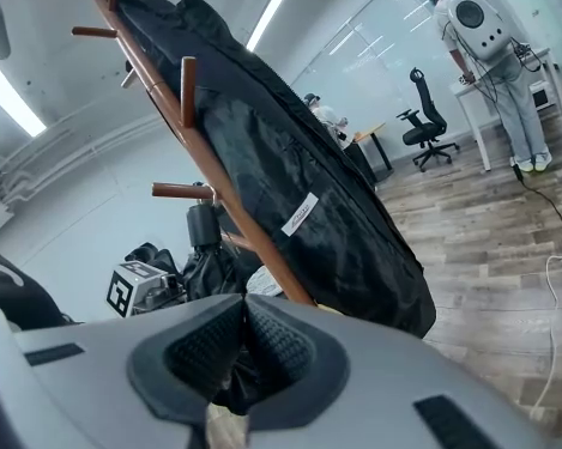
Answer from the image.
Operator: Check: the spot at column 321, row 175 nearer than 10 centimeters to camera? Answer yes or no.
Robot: No
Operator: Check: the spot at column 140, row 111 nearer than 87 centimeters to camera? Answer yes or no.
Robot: No
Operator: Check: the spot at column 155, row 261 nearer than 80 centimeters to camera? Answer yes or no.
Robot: No
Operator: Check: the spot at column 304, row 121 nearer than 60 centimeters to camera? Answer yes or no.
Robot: Yes
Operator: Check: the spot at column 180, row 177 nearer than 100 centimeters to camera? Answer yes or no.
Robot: No
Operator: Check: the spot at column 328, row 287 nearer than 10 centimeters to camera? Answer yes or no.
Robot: No
